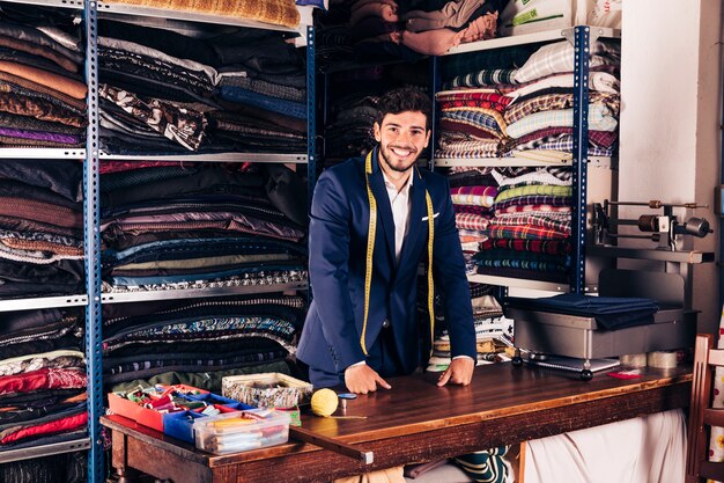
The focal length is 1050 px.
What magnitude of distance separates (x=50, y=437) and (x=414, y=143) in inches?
68.5

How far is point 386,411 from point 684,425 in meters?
1.26

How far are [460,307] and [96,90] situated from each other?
1.54m

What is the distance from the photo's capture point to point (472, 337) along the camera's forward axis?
3.43 m

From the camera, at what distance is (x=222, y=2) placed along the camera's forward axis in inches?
157

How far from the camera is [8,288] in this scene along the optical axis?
12.4 feet

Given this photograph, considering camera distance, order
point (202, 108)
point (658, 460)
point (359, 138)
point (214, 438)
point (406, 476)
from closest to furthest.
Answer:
point (214, 438) < point (406, 476) < point (658, 460) < point (202, 108) < point (359, 138)

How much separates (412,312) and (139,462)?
1.27m

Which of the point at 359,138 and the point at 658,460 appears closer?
the point at 658,460

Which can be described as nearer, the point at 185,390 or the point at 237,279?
the point at 185,390

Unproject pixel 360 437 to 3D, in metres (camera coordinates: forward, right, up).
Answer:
(2.58, 0.00, -0.48)

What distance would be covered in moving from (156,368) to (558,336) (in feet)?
5.25

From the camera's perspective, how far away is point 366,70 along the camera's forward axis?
5133mm

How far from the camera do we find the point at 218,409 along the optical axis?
2.59 metres

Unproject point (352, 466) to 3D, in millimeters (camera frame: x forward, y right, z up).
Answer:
(2602, -24, -556)

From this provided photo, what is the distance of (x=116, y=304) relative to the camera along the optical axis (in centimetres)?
411

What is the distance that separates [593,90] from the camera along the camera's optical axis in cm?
412

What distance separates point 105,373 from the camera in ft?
13.1

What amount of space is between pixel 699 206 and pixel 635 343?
641 mm

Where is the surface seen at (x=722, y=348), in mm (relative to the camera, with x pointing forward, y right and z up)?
(3461, 1188, -351)

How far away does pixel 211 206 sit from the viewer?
4215 millimetres

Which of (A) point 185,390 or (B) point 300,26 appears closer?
(A) point 185,390

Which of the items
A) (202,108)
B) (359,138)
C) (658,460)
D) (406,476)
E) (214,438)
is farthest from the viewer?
(359,138)
